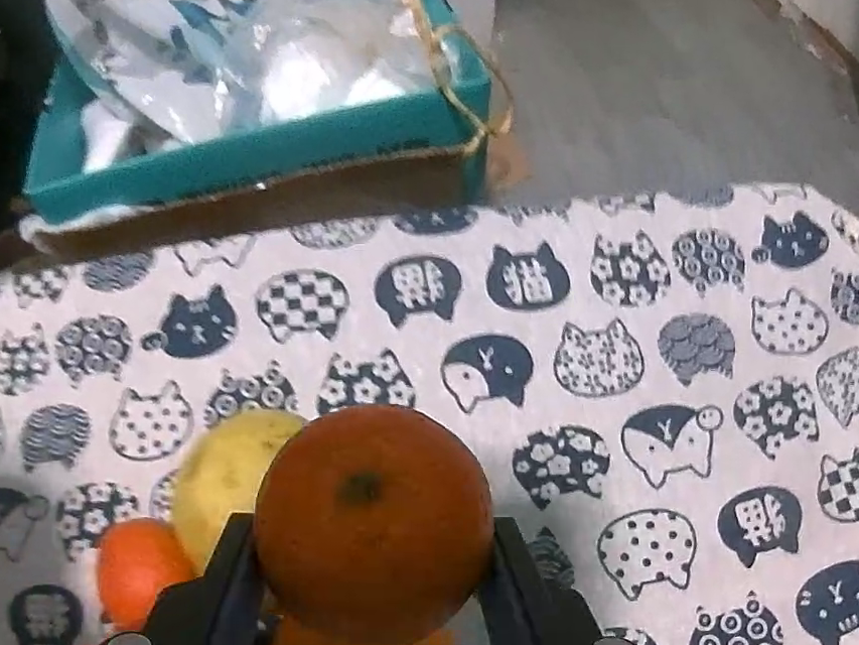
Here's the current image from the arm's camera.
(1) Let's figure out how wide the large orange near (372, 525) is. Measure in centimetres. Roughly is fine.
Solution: Looks like 4 centimetres.
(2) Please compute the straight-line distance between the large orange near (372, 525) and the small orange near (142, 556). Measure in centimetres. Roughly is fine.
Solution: ~14 centimetres
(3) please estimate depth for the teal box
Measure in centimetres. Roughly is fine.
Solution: That's 41 centimetres.
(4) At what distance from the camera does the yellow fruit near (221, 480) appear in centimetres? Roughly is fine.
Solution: 19 centimetres from the camera.
